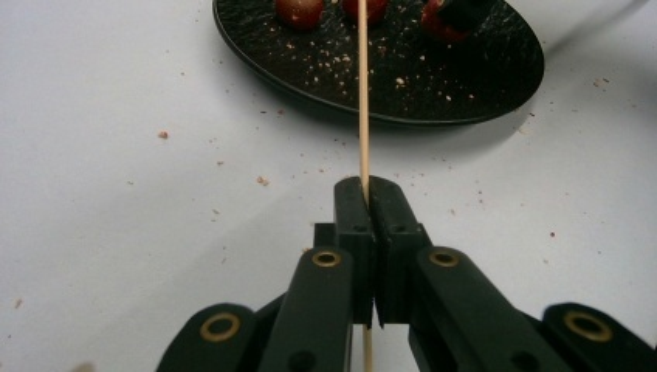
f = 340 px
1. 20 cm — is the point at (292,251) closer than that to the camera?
Yes.
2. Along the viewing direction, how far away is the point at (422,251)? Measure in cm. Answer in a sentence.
I'd say 7.2 cm.
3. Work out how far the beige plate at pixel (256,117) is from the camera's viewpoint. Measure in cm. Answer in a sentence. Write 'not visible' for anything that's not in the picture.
not visible
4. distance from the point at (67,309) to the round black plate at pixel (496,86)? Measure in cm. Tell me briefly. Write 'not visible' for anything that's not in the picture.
Around 22.4 cm.
